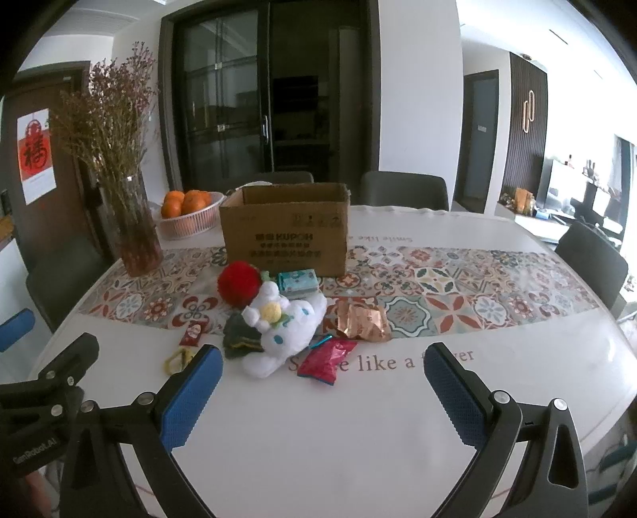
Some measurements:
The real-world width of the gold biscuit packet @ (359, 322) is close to 49 mm.
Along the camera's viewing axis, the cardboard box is 420 mm out.
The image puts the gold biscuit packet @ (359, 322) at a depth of 344 mm.
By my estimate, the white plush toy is 291 mm from the camera.
